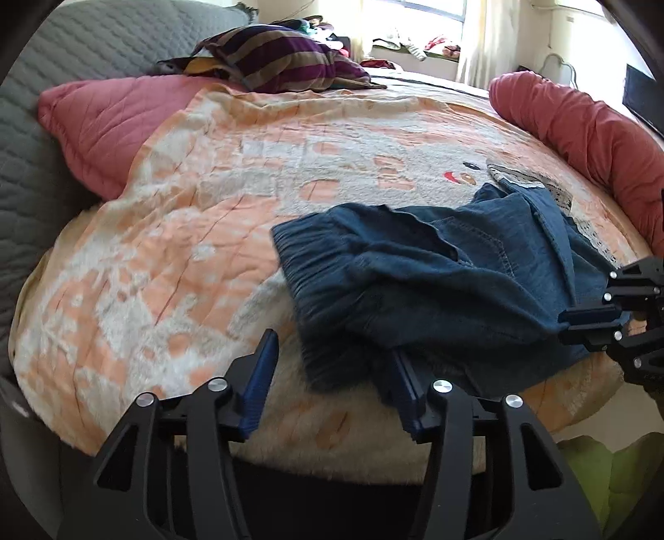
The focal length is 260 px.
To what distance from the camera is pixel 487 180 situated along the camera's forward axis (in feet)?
1.076

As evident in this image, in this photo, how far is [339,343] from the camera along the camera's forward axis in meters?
0.131

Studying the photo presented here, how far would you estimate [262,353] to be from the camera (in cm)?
9.9

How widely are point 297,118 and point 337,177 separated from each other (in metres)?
0.268

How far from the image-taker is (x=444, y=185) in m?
0.306

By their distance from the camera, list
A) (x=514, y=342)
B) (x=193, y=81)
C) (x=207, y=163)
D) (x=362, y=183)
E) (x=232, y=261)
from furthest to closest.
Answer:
(x=193, y=81) → (x=207, y=163) → (x=362, y=183) → (x=232, y=261) → (x=514, y=342)

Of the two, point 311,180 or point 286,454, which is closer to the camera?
point 286,454

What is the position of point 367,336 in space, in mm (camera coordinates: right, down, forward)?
(18, 30, 121)

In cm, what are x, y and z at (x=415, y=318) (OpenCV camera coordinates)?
(4.1, 2.1, 11.7)

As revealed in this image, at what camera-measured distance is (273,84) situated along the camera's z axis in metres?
0.509

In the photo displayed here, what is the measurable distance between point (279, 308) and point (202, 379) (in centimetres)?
7.2

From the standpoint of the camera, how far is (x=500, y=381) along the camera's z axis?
4.73 inches

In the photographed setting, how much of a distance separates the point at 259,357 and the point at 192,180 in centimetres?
31.3

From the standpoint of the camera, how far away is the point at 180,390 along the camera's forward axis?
0.117 metres

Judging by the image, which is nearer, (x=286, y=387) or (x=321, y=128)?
(x=286, y=387)

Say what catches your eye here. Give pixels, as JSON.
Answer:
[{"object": "pink pillow", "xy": [104, 125]}, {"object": "red rolled quilt", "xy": [581, 133]}]

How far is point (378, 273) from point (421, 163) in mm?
307

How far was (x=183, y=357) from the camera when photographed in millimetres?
142
